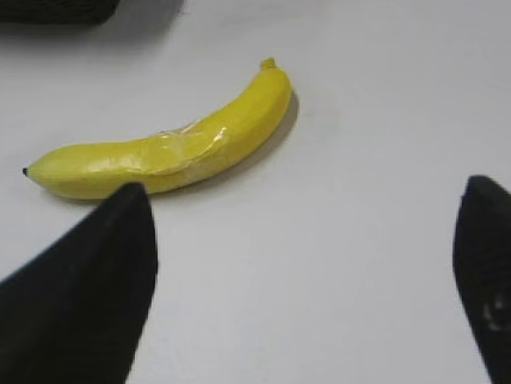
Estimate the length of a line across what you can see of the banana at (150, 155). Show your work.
Real span ≈ 15.6 cm
Endpoints: (59, 194), (291, 95)
Span in the image = sqrt((291 - 59)^2 + (194 - 95)^2) = 252 px
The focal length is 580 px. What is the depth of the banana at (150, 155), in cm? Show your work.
Distance from the camera = focal length * real span / span in the image = 580 * 15.6 / 252 = 35.9 cm
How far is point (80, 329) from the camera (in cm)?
8.5
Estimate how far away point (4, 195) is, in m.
0.380
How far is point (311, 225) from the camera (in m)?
0.357
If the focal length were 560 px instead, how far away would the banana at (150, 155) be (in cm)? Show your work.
Distance from the camera = focal length * real span / span in the image = 560 * 15.6 / 252 = 34.7 cm
